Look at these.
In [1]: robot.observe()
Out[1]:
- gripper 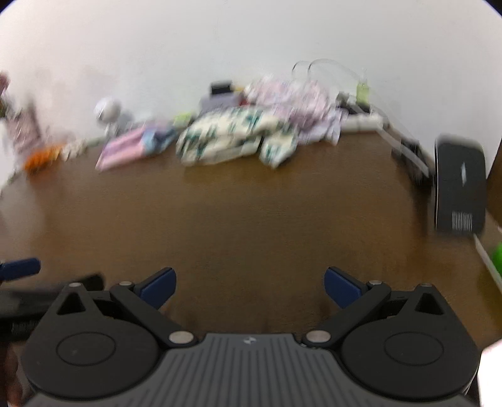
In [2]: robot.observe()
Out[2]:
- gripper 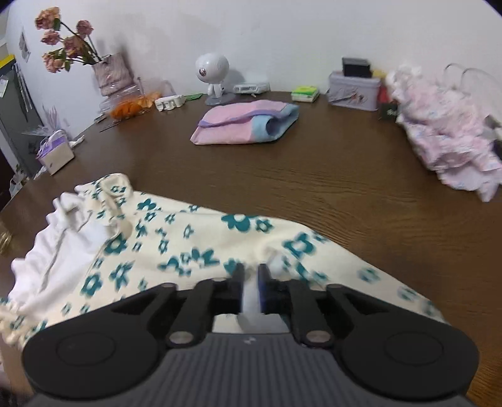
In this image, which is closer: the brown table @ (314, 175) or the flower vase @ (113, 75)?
the brown table
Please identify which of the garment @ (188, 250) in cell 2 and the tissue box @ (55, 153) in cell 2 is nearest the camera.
the garment
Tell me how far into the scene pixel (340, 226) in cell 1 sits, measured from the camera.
8.5in
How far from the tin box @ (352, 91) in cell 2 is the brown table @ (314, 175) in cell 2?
9.7in
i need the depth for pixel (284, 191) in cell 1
10.8in
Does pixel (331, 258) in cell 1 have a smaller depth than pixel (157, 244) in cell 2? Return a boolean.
true
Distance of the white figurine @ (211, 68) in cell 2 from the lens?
18.4in
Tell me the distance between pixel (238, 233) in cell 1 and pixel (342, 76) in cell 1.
21.9in
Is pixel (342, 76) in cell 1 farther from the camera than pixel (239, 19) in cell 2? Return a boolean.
true
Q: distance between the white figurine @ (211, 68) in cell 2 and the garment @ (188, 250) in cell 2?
17.7in
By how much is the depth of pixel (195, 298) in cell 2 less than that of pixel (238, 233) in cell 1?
5.6in
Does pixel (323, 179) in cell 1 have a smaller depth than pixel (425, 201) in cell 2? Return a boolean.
false
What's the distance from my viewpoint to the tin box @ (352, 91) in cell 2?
14.9in
